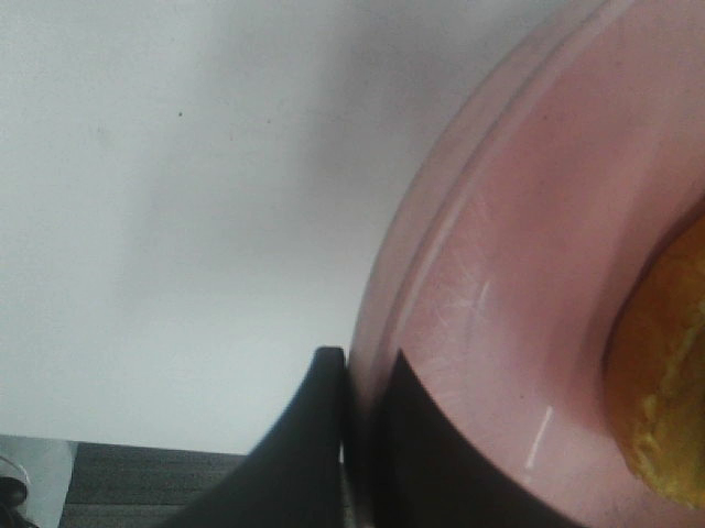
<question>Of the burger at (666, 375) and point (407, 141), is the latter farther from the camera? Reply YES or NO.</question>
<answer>YES</answer>
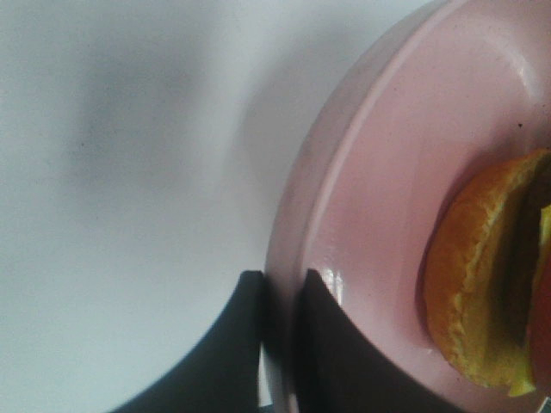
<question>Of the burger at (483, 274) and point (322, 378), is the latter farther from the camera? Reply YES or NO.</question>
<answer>NO</answer>
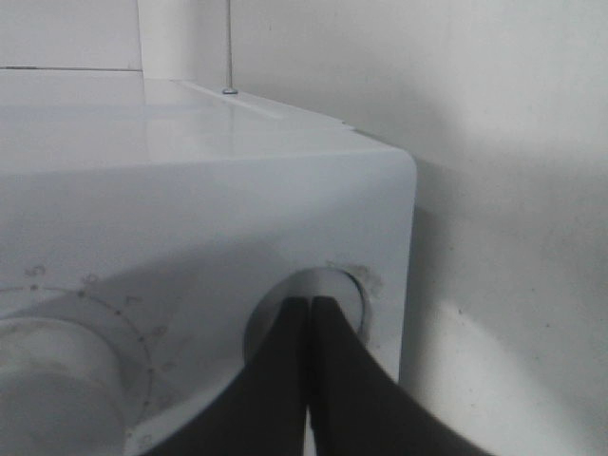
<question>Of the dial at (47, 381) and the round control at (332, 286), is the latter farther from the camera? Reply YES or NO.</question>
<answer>YES</answer>
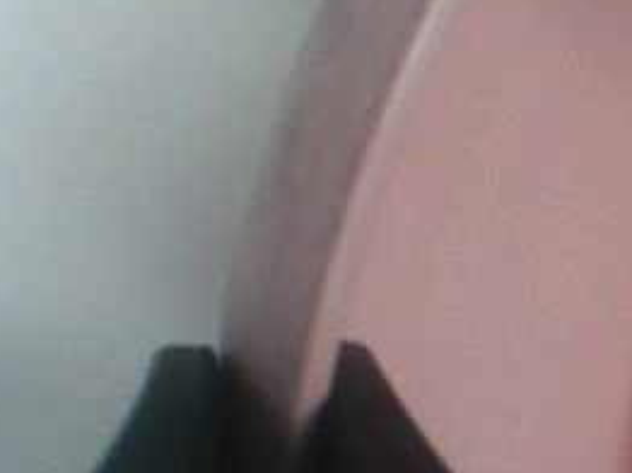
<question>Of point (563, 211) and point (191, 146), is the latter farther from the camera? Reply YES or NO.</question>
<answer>YES</answer>
